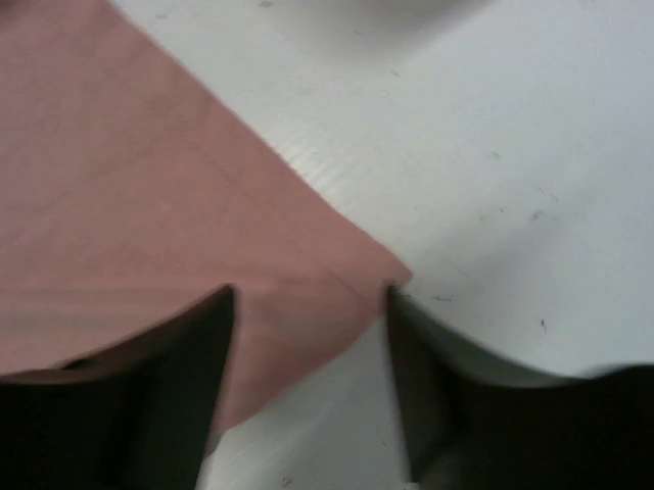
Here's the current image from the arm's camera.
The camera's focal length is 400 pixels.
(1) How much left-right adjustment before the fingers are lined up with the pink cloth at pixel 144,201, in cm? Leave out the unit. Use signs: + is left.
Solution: +8.2
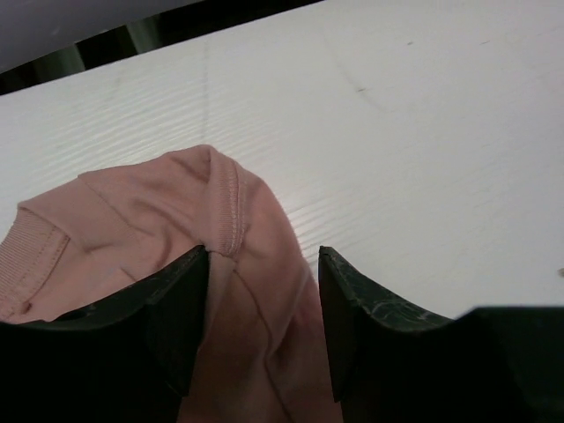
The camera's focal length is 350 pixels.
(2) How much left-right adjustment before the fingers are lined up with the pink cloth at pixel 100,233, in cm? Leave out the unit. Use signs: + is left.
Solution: +7.5
